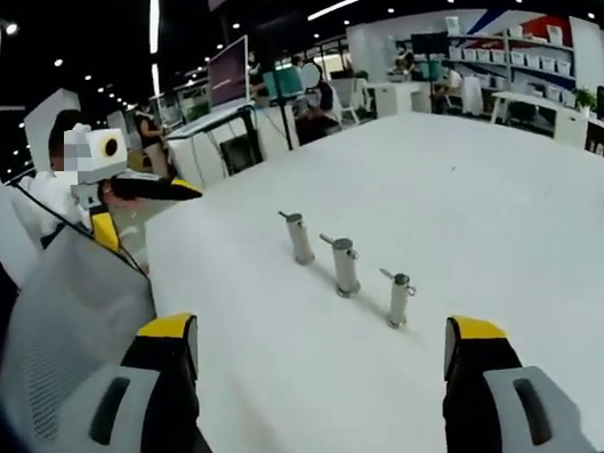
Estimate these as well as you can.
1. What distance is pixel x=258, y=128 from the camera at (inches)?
84.6 inches.
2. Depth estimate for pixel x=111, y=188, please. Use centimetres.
Looks like 25.5 centimetres.
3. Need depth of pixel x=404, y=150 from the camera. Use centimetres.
Looks like 57.1 centimetres.
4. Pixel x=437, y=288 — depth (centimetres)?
About 22.1 centimetres from the camera.
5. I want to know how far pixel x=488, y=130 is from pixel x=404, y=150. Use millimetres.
Roughly 431 millimetres.
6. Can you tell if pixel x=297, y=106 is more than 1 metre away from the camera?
yes
